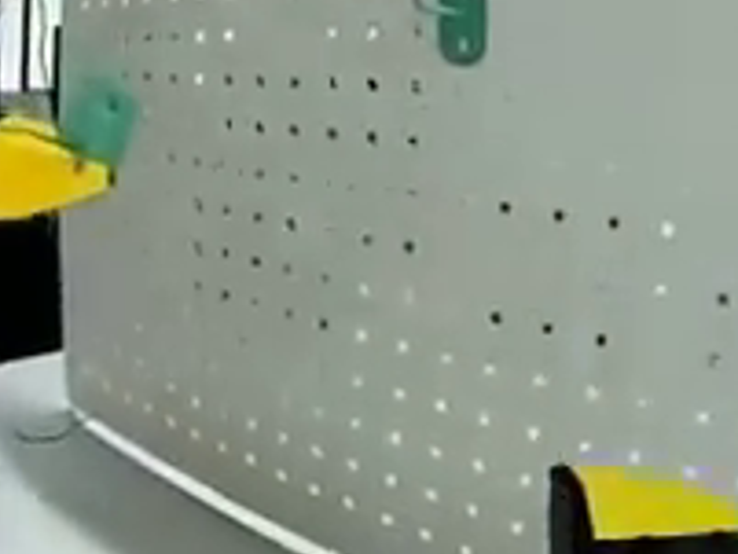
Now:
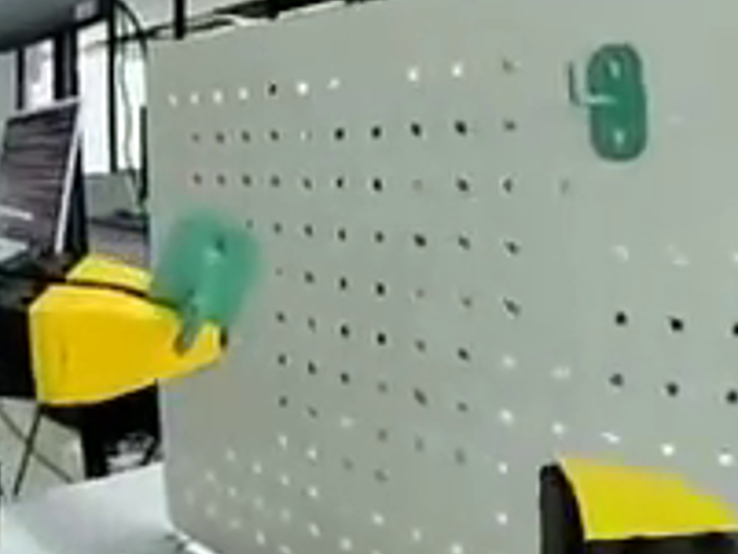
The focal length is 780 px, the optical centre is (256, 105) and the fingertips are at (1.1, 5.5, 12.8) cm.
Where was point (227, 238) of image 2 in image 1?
[119, 99]
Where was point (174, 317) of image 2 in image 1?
[74, 155]
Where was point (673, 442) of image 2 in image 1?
[536, 314]
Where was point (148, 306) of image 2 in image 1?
[56, 147]
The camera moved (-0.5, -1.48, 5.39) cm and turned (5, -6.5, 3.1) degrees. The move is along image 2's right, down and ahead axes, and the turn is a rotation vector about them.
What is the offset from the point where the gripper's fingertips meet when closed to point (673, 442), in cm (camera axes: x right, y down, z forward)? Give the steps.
Same point in image 1: (536, 314)
Lens distortion: too large to triangulate
Depth by eye ≈ 25.1 cm
Right of the camera ≈ 16.2 cm
Down from the camera ≈ 13.1 cm
Offset = (right, down, depth) - fingertips = (16.2, 13.1, 25.1) - (1.1, 5.5, 12.8) = (15.1, 7.6, 12.3) cm
Between the fingers? no
